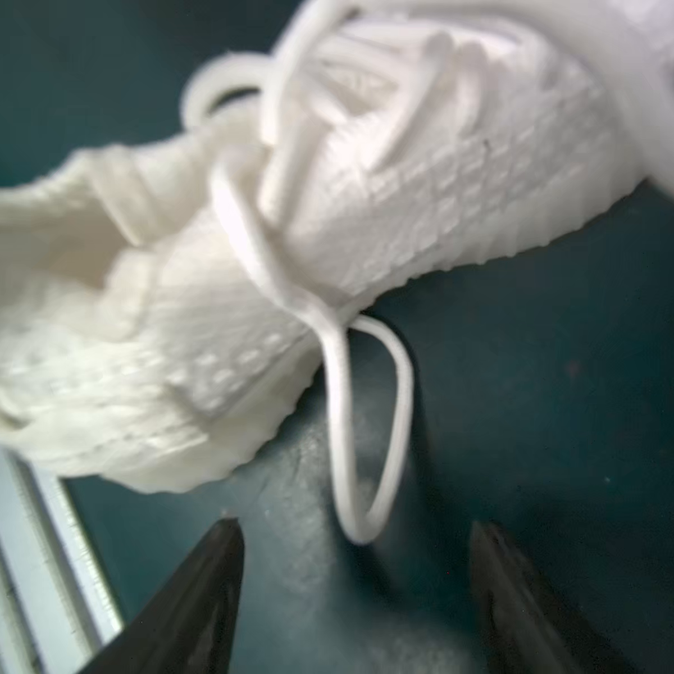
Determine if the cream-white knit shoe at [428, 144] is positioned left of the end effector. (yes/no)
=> no
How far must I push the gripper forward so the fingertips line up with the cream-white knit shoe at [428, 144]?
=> 0.024 m more.
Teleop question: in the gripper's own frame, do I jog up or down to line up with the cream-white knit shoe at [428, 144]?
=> It's up.
